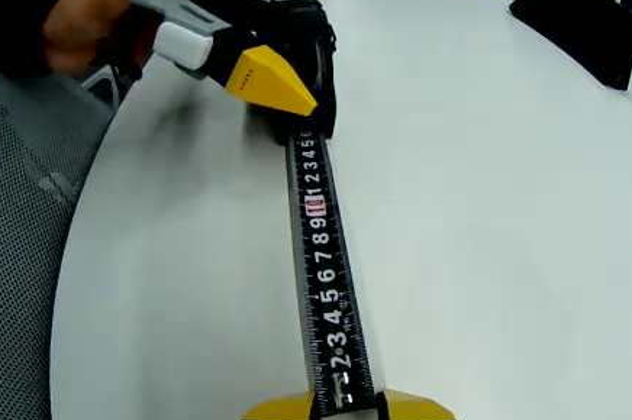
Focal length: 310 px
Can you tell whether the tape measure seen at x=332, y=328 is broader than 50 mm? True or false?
False
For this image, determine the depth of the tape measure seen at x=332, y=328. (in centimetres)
About 12 cm from the camera.
